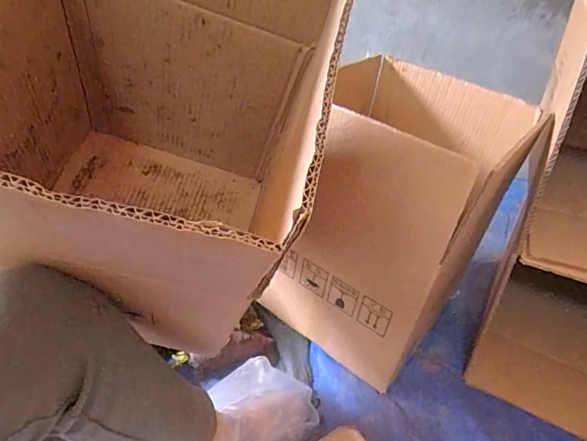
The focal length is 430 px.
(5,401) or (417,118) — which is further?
(417,118)

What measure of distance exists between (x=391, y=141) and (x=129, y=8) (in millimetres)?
356

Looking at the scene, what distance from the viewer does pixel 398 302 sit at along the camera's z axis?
66.5 centimetres

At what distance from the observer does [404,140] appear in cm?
55.3

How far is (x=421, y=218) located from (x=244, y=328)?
1.394ft

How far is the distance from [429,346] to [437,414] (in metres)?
0.16

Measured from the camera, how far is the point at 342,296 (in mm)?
735

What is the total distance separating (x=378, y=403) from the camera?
75.8 centimetres

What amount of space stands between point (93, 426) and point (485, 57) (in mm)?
1393

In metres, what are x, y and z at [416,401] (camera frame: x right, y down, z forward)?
(0.216, 0.318, 0.760)

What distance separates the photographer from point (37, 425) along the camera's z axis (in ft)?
1.13

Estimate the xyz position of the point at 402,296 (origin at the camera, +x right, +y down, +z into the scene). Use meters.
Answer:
(0.166, 0.115, 0.658)

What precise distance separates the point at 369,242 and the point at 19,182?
21.45 inches

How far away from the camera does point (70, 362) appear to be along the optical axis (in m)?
0.35

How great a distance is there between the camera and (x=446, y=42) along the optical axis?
1375 millimetres

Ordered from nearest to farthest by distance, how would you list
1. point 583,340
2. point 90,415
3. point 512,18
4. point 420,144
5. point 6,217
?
point 6,217, point 90,415, point 420,144, point 583,340, point 512,18

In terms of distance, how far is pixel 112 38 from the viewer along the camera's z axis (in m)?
0.55

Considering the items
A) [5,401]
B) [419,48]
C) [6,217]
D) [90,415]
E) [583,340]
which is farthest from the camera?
[419,48]

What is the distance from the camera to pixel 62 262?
13.55 inches

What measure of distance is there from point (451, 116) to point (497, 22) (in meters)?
0.66

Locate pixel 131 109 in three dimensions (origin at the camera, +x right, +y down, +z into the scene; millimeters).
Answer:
(-249, -170, 664)

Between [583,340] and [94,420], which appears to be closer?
[94,420]

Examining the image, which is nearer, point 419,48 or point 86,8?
point 86,8
